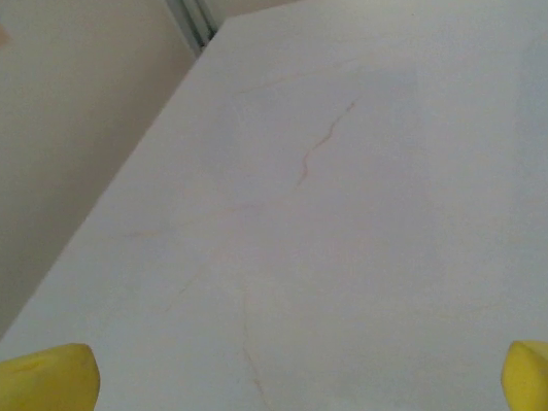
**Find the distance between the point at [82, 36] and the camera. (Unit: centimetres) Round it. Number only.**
41

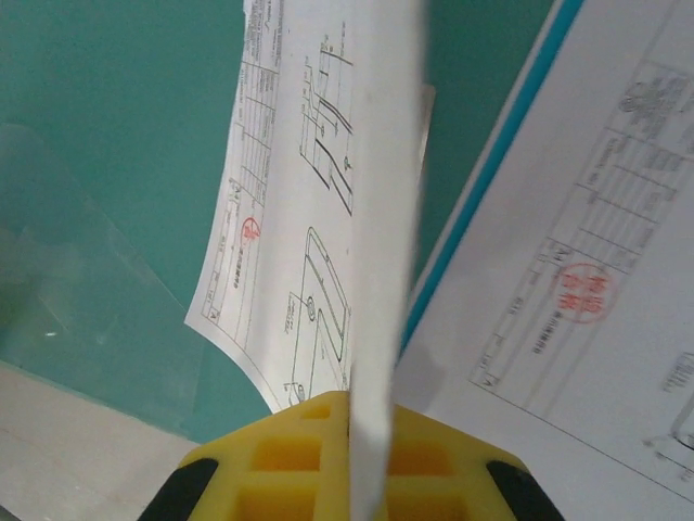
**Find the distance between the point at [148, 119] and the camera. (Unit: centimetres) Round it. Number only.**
24

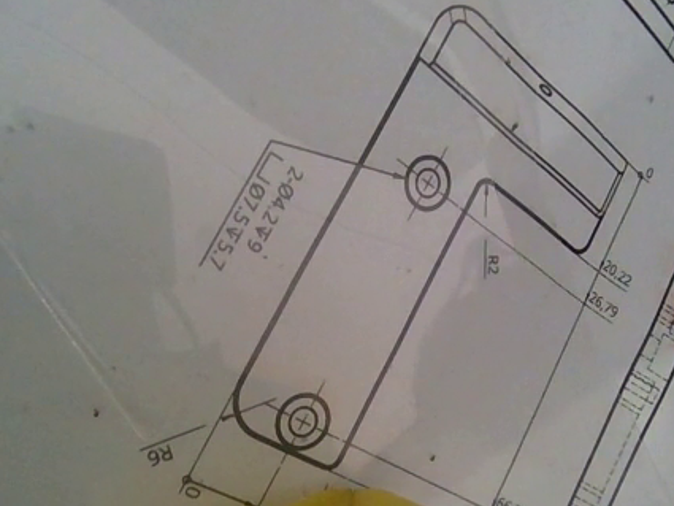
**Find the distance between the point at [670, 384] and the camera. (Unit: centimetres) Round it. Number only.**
12

